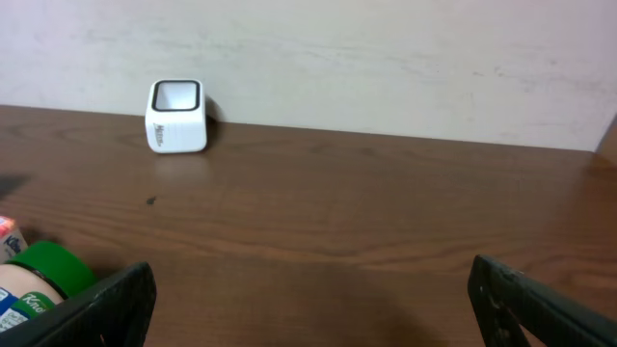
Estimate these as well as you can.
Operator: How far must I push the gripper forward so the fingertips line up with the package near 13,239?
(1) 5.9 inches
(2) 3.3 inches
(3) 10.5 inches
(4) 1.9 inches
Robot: 1
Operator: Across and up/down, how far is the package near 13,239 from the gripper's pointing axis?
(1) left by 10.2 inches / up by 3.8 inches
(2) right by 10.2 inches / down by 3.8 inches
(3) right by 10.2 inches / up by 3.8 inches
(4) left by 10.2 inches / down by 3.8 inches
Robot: 4
